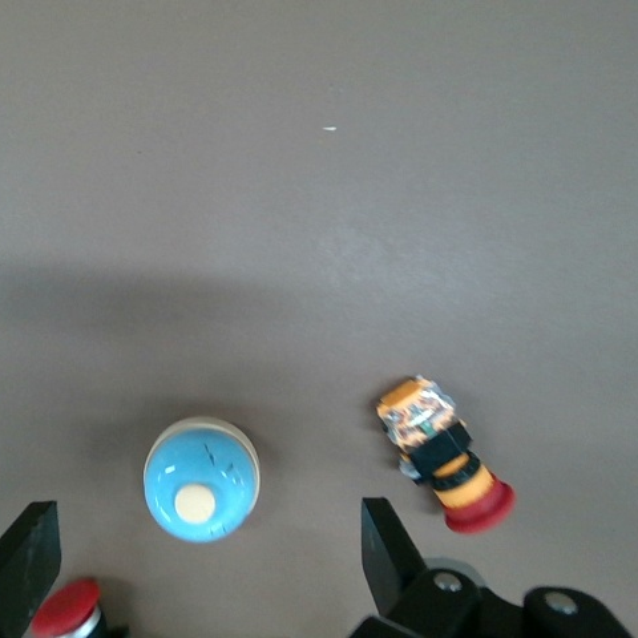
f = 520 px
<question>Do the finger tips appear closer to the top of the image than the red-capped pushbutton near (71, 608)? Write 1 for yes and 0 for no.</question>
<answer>1</answer>
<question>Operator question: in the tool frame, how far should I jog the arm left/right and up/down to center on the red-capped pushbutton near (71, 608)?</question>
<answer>82 mm left / 108 mm down</answer>
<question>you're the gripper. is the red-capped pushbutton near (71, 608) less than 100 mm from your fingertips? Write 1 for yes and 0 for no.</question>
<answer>0</answer>
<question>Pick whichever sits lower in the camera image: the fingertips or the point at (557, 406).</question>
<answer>the fingertips</answer>
